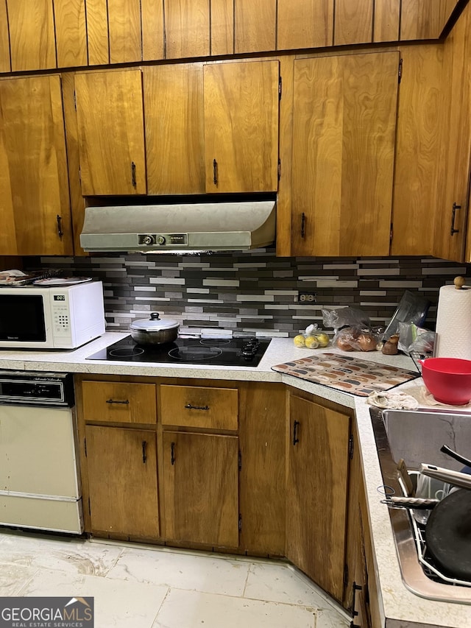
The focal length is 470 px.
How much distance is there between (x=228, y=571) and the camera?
211 cm

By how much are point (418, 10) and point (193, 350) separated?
1706 millimetres

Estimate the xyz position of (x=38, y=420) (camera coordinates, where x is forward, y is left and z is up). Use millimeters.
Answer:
(2211, 922, -500)

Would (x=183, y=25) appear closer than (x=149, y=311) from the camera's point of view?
Yes

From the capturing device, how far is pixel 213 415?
2.05 metres

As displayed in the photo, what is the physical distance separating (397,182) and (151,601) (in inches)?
79.6

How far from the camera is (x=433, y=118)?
193cm

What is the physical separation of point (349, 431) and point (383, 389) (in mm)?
201

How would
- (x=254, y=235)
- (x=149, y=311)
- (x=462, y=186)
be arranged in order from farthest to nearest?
1. (x=149, y=311)
2. (x=254, y=235)
3. (x=462, y=186)

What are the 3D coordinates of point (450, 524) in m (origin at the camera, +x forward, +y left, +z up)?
(0.91, -0.41, -0.41)

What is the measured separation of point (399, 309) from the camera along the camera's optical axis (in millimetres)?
2273

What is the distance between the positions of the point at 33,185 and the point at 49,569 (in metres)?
1.80

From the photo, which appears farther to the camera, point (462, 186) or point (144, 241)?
point (144, 241)

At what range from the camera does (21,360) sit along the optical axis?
217 cm

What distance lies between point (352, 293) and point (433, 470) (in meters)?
1.58

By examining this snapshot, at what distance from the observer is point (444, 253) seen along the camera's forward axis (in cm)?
178

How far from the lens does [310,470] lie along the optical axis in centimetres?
192

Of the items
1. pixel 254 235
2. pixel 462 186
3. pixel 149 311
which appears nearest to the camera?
pixel 462 186

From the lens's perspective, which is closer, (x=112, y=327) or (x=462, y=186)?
(x=462, y=186)

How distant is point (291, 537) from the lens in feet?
6.76

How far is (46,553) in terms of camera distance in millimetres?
2238

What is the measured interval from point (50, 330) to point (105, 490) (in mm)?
803

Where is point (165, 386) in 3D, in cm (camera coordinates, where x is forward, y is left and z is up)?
(207, 30, -32)
